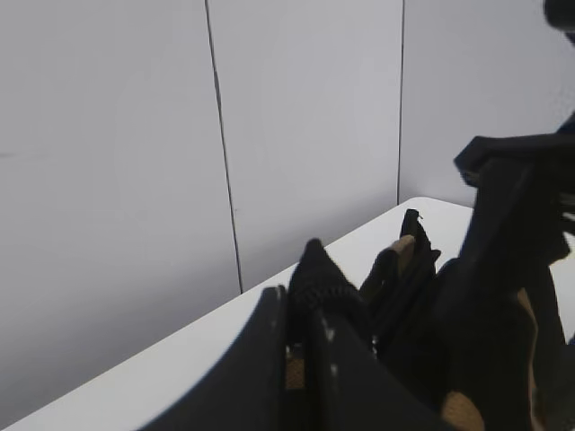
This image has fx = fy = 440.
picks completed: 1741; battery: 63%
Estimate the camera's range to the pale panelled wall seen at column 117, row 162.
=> Approx. 0.473 metres
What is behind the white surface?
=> A pale grey wall with vertical seams is behind the white surface.
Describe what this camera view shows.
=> Dark, partly blurry shapes with a few tan or brown patches fill the lower right of the view. Behind them is a bright white surface with a slanting edge, and beyond that a plain grey panelled wall.
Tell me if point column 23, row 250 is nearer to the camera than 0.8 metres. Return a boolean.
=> True
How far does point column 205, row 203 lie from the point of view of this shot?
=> Approx. 0.560 metres
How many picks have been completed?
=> 1741 picks
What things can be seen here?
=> A pale grey panelled wall, a white surface, and dark shapes with tan or brown patches can be seen.
